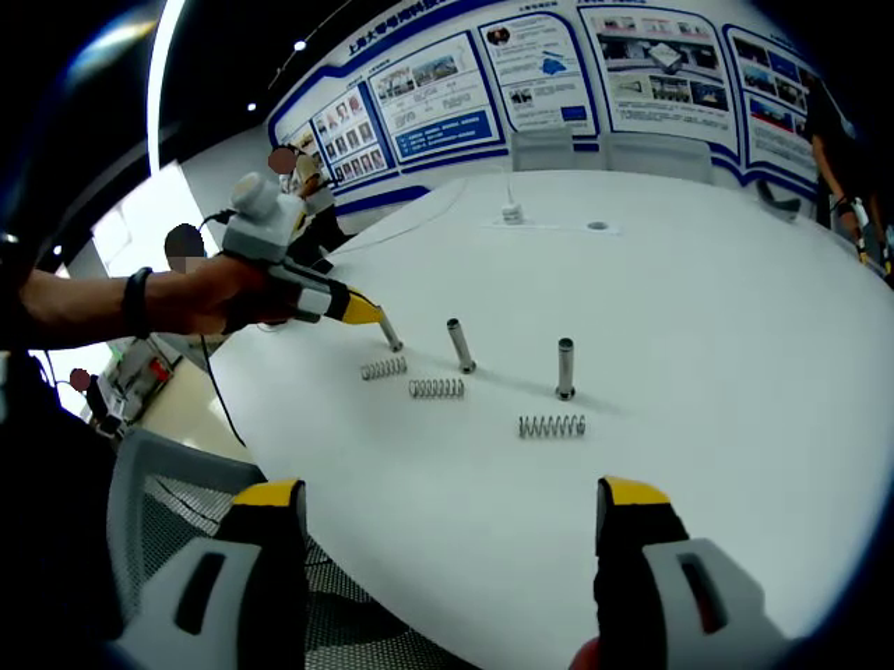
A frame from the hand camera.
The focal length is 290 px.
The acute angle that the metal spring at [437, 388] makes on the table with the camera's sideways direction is 11°.
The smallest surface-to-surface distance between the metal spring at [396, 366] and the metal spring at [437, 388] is 2.9 cm.
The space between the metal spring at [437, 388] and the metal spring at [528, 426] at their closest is 6.2 cm.
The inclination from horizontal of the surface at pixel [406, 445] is 0°.
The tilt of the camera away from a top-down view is 53°.
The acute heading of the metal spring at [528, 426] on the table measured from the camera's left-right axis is 13°.
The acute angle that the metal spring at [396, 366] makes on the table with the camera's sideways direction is 2°.
